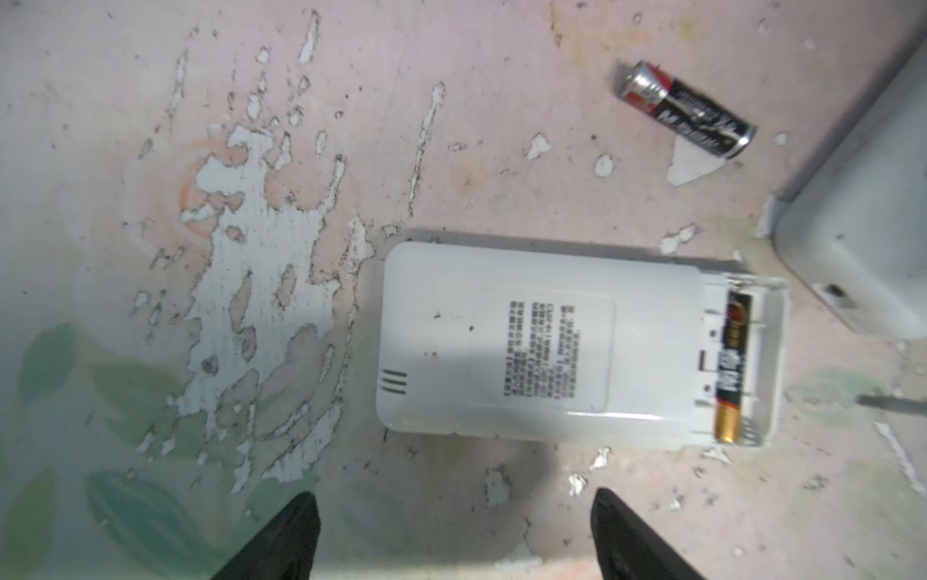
Given the gripper's current pointing direction, how far ahead of the fingertips is the small remote located at column 431, row 326 in cm?
The small remote located at column 431, row 326 is 2.1 centimeters ahead.
Tell me how to nudge the arm so it's aiming right at the small remote located at column 431, row 326. I need it in cm.
0.5 centimeters to the left and 4.3 centimeters up, roughly.
